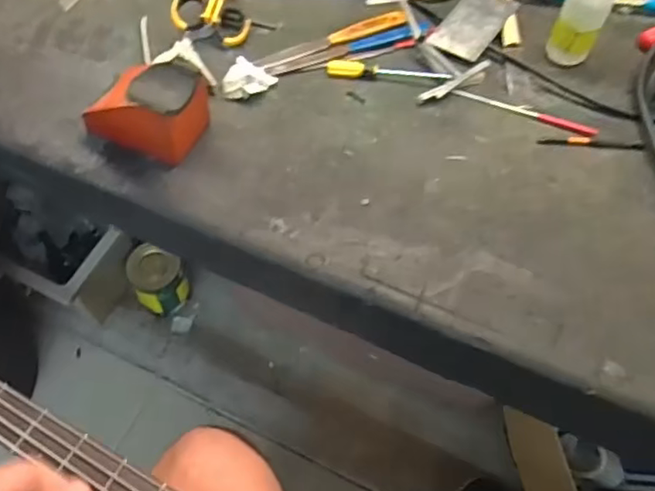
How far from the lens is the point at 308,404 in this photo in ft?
3.756

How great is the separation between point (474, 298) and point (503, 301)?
20 millimetres

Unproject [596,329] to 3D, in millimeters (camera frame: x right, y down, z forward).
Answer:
(188, 59, 450)

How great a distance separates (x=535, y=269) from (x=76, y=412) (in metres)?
1.039

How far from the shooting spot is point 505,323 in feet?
1.459

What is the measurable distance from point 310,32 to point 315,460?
791 millimetres

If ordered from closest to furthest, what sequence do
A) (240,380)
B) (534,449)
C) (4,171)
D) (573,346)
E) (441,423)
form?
(573,346), (4,171), (534,449), (441,423), (240,380)

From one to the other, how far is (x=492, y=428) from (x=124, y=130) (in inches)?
31.17

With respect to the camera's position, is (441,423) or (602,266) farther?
(441,423)

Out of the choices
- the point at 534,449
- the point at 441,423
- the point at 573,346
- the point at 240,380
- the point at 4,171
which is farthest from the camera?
the point at 240,380

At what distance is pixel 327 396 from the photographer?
3.742 feet

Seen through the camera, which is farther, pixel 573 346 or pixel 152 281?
pixel 152 281

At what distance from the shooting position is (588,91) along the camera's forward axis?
57.2cm

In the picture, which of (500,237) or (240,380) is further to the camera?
(240,380)

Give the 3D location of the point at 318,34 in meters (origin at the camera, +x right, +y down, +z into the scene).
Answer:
(-0.011, -0.213, 0.605)

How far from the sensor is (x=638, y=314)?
1.506 feet

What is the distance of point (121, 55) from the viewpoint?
575mm

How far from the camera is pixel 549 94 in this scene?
56.6 centimetres

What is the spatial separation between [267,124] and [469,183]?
182mm

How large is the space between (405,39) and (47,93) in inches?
13.72

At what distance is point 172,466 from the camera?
0.517 metres

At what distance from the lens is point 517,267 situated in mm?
466

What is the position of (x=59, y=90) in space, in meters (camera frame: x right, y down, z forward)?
(-0.255, -0.148, 0.546)
